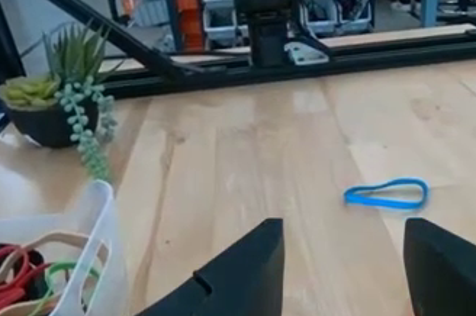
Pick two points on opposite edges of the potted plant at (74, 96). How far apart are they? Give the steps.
Physical span ~ 12.7 cm
Endpoints: (46, 145), (103, 48)
Span in the image = sqrt((103 - 46)**2 + (145 - 48)**2) = 113 px
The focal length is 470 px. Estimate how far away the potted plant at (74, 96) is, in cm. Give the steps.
Depth = focal length * physical span / span in the image = 470 * 12.7 / 113 = 52.8 cm
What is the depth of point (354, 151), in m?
0.482
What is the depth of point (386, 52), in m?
0.691
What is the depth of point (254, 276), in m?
0.075
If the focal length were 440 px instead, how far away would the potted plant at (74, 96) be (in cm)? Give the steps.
Depth = focal length * physical span / span in the image = 440 * 12.7 / 113 = 49.5 cm
